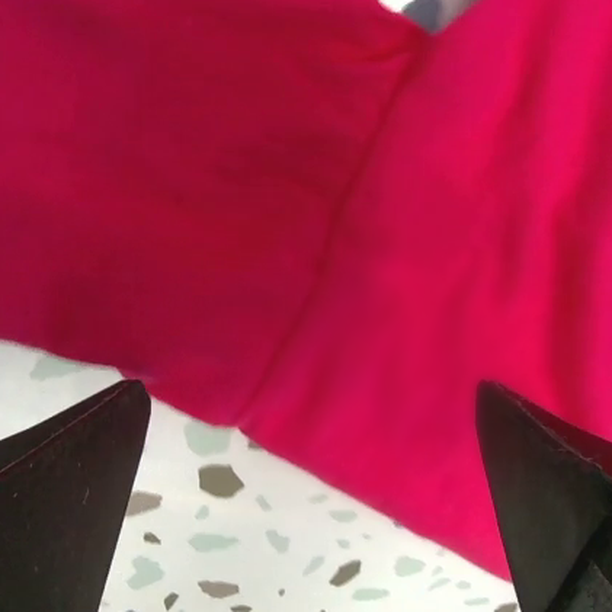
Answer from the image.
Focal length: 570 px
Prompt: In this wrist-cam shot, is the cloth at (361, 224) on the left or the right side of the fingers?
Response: Right.

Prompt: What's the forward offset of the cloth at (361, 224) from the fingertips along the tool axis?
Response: 5.3 cm.

